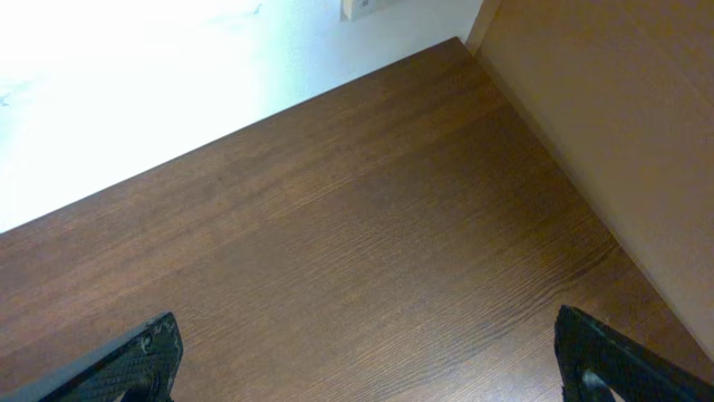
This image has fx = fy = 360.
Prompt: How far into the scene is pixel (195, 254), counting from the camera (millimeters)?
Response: about 463 millimeters

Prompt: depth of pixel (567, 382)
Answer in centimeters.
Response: about 8.3 centimeters

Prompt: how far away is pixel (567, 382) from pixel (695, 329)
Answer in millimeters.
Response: about 571 millimeters

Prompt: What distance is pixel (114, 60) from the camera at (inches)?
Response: about 12.9 inches

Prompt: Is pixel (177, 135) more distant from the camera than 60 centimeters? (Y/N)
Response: N

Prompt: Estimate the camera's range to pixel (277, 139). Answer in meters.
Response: about 0.527 meters

